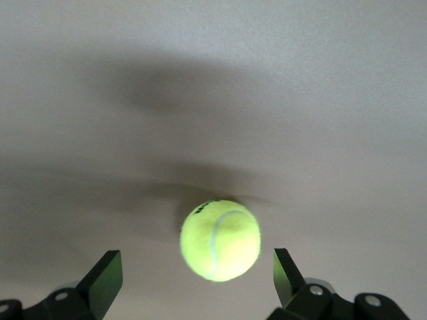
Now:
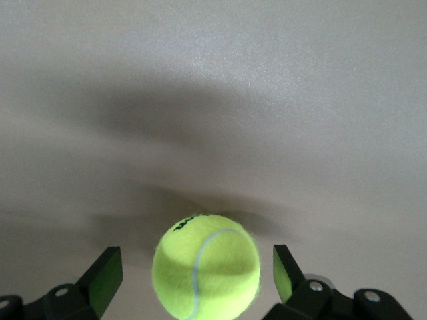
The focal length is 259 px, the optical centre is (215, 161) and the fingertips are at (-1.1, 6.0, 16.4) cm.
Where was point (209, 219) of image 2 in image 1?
[220, 203]
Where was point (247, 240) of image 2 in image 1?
[250, 217]
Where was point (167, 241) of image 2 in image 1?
[189, 222]
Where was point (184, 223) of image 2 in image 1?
[201, 207]
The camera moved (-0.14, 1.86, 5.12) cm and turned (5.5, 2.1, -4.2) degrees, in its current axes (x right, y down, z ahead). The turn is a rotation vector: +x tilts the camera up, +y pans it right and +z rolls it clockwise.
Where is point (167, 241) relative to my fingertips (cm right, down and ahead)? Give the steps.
In image 1: (189, 222)
Lens distortion: small, but there's too little parallax to triangulate reliably
Depth by eye: about 14.4 cm
Right of the camera = (x - centre x) * depth / focal length = (167 - 215) * 14.4 / 259 = -2.7 cm
Down from the camera = (y - centre y) * depth / focal length = (241 - 161) * 14.4 / 259 = 4.4 cm
Offset = (right, down, depth) - fingertips = (-2.7, 4.4, 14.4) - (-1.1, 6.0, 16.4) = (-1.6, -1.6, -2.0) cm
If I closed now, would that point be between the fingertips? maybe
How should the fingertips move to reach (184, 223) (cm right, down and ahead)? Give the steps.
In image 1: (201, 207)
Lens distortion: small
With the camera's turn undone = (201, 207) rotated by (-5.5, -2.1, 4.2) degrees = (187, 232)
Disparity in y = 232 - 223 = 9 px, too small to triangulate
Depth by eye: about 14.9 cm
Right of the camera = (x - centre x) * depth / focal length = (184 - 215) * 14.9 / 259 = -1.8 cm
Down from the camera = (y - centre y) * depth / focal length = (223 - 161) * 14.9 / 259 = 3.6 cm
Offset = (right, down, depth) - fingertips = (-1.8, 3.6, 14.9) - (-1.1, 6.0, 16.4) = (-0.7, -2.4, -1.5) cm
If I closed now, would that point be between the fingertips? no
